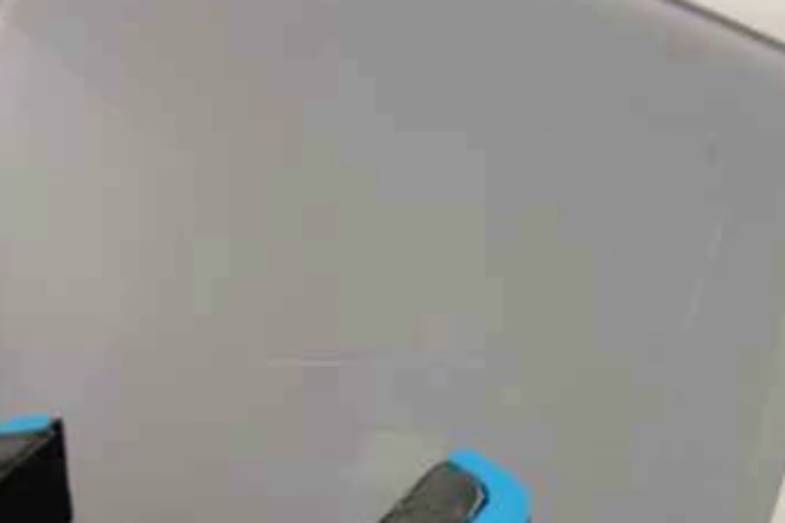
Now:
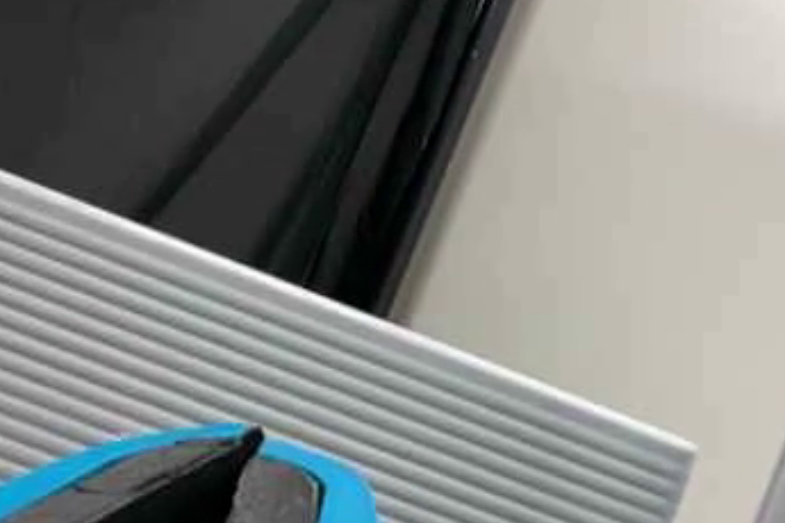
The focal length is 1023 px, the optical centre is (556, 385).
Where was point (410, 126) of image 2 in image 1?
out of view
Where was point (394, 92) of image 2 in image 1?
out of view
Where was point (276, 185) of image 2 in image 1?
out of view
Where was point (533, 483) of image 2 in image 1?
out of view
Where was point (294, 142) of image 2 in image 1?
out of view
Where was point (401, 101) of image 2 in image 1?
out of view
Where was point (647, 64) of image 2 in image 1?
out of view
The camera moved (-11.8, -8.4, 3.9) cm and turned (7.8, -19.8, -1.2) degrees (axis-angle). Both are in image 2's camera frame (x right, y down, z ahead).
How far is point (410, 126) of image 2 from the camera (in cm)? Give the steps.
In image 1: out of view, so can't triangulate
Depth by eye ≈ 81.4 cm
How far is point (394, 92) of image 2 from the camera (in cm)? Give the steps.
In image 1: out of view, so can't triangulate
Depth by eye ≈ 80.5 cm
